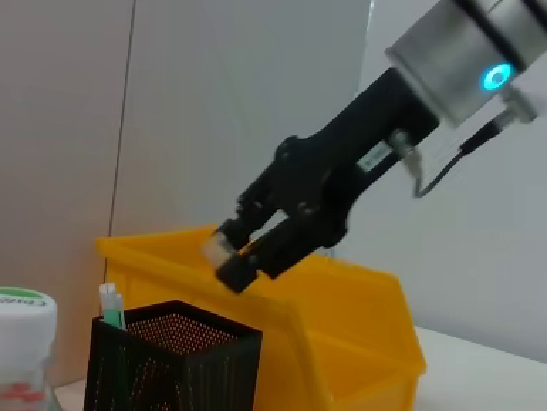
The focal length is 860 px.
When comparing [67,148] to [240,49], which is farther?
[240,49]

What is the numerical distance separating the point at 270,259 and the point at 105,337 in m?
0.102

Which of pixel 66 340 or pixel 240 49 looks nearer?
pixel 66 340

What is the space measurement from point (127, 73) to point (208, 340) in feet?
0.769

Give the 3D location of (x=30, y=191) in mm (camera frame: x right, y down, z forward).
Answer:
(-168, -10, 601)

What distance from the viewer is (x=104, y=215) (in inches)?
26.43

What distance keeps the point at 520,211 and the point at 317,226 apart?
1.810 feet

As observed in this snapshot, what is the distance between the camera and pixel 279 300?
54.7cm

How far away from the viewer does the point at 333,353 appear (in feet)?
2.224

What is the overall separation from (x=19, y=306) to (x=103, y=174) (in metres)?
0.390

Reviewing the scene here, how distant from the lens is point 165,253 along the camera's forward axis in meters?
0.693

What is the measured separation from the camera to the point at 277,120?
2.836 ft

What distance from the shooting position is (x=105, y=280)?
2.113 feet

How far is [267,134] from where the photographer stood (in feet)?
2.800

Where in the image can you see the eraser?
(219, 245)

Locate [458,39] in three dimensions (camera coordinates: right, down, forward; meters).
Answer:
(0.088, -0.079, 0.412)

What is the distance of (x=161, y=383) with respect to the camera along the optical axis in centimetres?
46.4

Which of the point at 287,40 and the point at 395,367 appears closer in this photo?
the point at 395,367
